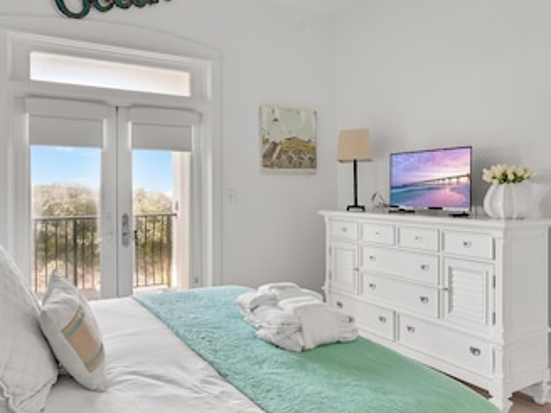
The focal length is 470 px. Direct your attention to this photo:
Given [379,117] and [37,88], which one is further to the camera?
[379,117]

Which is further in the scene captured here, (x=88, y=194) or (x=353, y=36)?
(x=353, y=36)

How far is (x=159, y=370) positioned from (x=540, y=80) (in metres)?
2.71

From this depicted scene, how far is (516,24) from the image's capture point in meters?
2.94

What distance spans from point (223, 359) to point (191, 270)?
2.44m

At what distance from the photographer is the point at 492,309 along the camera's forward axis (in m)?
2.58

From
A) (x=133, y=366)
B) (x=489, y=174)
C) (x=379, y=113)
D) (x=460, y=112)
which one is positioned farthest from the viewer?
(x=379, y=113)

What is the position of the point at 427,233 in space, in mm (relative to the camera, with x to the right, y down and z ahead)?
(935, 159, 2932)

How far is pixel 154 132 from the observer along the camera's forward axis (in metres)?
3.64

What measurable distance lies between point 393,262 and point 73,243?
7.48ft

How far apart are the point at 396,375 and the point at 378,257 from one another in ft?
6.43

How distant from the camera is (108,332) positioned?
1.75 meters

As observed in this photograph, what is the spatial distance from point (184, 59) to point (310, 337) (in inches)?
110

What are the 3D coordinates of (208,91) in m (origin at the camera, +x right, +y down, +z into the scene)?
(-0.56, -0.96, 3.85)

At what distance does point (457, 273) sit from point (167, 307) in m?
1.68

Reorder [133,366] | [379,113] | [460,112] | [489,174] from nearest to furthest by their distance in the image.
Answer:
[133,366]
[489,174]
[460,112]
[379,113]

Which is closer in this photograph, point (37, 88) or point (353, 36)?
point (37, 88)

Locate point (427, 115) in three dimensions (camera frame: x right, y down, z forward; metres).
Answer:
(1.16, -0.70, 3.57)

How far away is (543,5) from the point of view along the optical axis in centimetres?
279

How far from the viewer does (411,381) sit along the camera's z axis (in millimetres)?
1341

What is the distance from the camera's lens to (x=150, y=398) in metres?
1.21

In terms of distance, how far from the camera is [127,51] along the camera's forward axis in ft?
11.3

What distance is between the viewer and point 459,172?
121 inches
